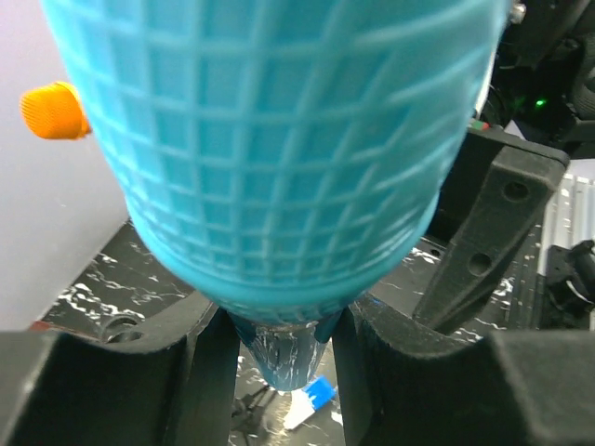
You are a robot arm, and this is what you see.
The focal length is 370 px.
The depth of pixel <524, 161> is 129 mm.
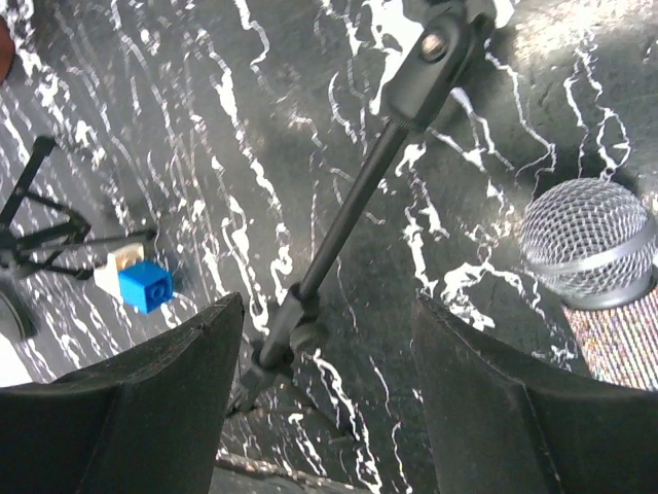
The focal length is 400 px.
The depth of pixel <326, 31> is 226 mm.
